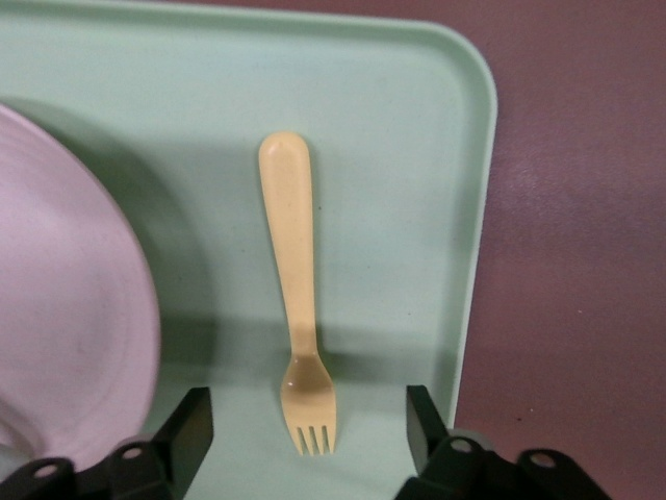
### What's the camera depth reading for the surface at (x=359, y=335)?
192 millimeters.

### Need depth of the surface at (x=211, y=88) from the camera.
172 millimeters.

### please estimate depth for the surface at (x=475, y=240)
175 millimeters.

